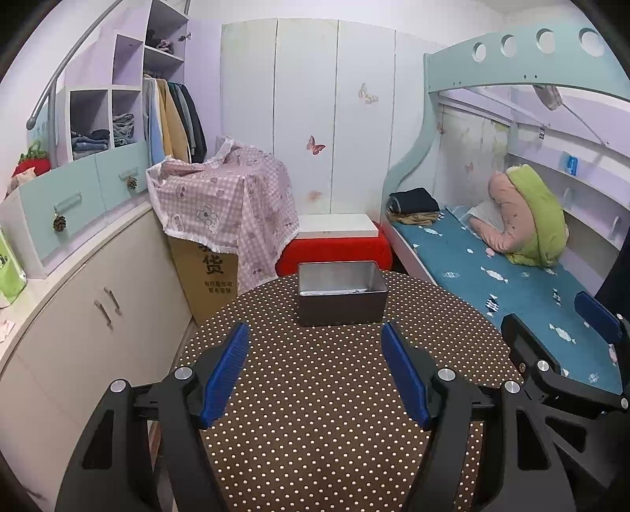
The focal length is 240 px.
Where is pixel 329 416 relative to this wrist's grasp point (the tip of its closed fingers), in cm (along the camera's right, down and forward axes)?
(1.7, 15.7, 13.5)

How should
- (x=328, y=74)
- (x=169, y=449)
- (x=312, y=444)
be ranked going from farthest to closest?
(x=328, y=74), (x=312, y=444), (x=169, y=449)

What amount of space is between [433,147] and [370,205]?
684 millimetres

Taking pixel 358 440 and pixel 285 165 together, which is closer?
pixel 358 440

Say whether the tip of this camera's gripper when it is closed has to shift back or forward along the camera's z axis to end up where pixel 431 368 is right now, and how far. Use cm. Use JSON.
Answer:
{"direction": "back", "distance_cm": 5.2}

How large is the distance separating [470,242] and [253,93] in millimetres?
1710

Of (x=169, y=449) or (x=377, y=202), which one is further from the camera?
(x=377, y=202)

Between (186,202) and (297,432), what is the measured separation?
0.96m

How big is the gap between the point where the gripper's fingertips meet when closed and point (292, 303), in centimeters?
33.2

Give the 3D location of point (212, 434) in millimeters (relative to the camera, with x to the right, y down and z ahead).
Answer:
(-131, 213, 230)

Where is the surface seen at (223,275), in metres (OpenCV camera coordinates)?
(-0.452, 0.055, 1.122)

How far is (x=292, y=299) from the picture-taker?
1.531ft

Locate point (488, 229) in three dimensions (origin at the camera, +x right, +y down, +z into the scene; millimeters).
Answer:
(1128, -231, 1298)

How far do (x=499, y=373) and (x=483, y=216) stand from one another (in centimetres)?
144.9

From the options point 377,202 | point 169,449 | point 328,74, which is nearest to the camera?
point 169,449

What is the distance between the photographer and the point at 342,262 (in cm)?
45.2

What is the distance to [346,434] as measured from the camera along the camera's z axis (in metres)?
0.24

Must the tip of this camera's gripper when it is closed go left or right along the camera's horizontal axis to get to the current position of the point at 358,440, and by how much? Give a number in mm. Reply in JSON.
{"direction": "right", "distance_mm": 51}

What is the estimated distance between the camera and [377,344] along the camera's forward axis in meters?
0.37

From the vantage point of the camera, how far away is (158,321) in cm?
92.9

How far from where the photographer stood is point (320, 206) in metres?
1.75

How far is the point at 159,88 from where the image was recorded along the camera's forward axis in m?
0.80

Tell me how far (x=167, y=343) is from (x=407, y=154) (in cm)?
189.9

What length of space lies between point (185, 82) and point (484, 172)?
2375 millimetres

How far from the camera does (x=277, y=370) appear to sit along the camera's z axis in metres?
0.33

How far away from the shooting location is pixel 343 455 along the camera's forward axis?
0.22 m

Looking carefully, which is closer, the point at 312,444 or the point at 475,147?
the point at 312,444
